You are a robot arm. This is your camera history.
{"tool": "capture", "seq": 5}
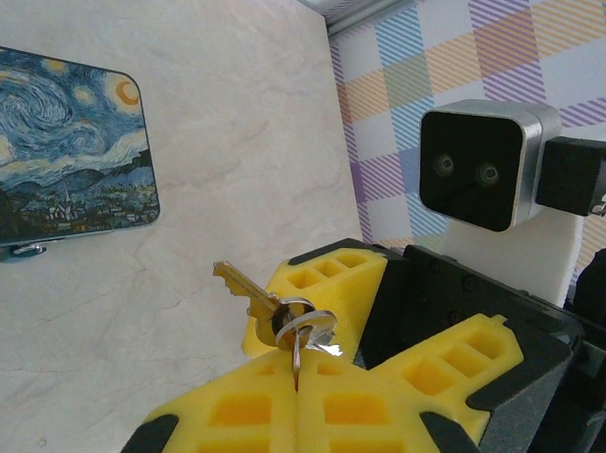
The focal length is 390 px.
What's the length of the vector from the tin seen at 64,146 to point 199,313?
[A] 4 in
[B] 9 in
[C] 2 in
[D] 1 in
B
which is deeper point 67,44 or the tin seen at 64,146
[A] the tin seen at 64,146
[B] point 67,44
B
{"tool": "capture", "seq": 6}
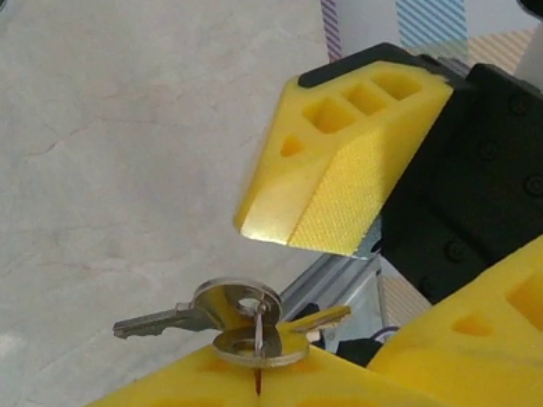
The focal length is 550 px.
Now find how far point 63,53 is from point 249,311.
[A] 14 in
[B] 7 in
A
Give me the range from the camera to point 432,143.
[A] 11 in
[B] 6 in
B
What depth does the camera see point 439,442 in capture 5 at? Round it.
2 in.
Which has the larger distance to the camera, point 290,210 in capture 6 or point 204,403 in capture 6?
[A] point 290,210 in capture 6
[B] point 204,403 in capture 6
A
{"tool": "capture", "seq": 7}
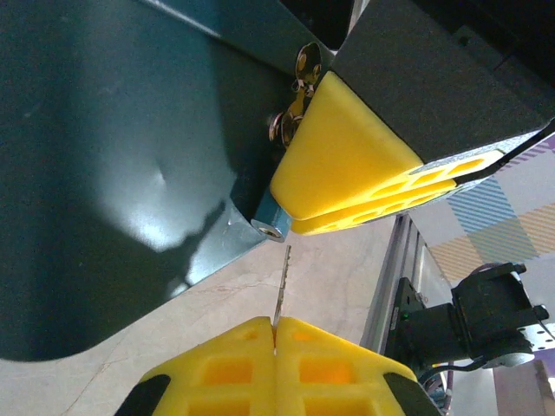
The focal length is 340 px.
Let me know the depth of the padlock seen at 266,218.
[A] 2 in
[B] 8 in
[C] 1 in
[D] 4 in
D
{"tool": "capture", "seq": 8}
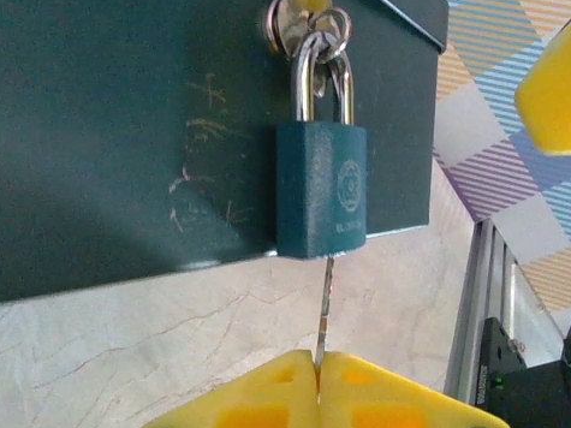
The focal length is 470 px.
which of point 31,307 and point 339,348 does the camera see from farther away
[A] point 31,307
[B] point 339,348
B
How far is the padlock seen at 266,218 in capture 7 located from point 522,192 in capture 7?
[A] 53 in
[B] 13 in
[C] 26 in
C
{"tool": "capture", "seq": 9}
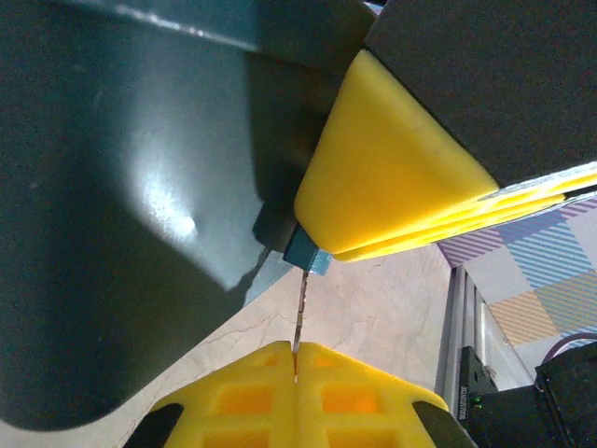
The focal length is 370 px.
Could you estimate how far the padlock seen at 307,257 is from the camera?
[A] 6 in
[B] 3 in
B
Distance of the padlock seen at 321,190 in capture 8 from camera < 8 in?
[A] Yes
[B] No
A
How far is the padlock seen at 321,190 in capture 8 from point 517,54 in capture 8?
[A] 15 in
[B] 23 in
B
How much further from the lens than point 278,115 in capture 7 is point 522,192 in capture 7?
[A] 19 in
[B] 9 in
A
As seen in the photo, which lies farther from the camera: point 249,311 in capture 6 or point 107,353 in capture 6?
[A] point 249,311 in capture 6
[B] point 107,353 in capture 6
B
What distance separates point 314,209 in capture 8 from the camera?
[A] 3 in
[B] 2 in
A
